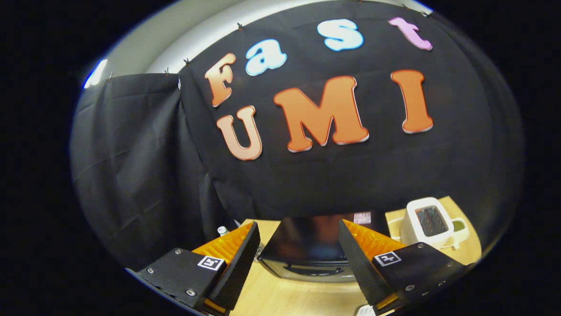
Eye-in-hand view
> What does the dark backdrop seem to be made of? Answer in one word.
Fabric
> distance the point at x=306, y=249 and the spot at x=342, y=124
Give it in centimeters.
51.3
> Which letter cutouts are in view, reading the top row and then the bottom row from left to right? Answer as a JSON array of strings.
["F", "a", "s", "t", "U", "M", "I"]
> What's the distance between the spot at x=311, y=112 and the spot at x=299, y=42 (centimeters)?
38.6
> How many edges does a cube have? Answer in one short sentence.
A cube has twelve edges.
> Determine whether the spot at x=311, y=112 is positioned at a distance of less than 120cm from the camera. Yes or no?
Yes.
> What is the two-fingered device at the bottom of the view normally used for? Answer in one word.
Grasping
